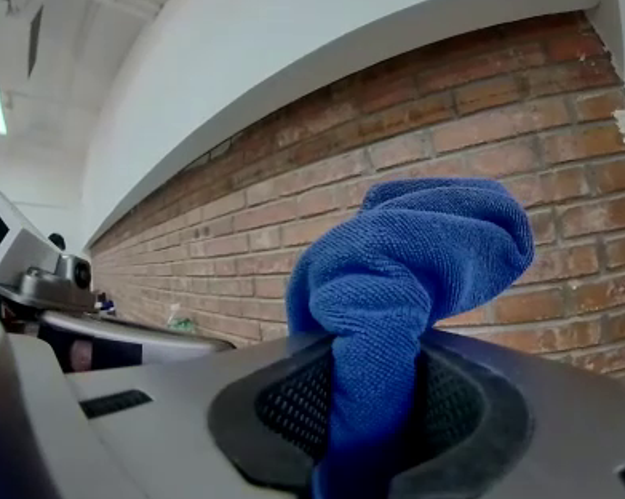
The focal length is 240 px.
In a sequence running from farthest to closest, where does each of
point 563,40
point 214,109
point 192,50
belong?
point 192,50, point 214,109, point 563,40

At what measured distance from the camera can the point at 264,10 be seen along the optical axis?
0.40 m

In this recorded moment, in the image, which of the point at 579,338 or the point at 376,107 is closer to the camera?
the point at 579,338

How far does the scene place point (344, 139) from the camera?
0.45m

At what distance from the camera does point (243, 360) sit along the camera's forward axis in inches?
3.19

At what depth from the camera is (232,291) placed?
72.6 centimetres

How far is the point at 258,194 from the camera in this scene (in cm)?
62.4

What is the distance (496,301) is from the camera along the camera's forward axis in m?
0.31

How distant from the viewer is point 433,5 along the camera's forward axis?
0.20m

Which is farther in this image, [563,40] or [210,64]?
[210,64]

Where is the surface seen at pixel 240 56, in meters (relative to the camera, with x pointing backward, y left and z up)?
(-0.445, 0.185, 0.415)

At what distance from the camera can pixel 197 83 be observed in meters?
0.57

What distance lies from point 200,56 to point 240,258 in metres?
0.60

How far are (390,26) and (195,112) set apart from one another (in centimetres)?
52.1

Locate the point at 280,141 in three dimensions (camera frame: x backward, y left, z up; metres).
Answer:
(-0.565, 0.087, 0.260)

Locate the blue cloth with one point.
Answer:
[411, 250]

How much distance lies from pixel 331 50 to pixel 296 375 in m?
0.44

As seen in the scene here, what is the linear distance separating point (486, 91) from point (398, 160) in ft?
0.65
